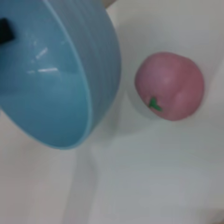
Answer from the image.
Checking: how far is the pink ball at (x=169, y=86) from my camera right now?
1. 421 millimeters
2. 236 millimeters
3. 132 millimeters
2
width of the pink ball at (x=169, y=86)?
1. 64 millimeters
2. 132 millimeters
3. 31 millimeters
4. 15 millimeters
1
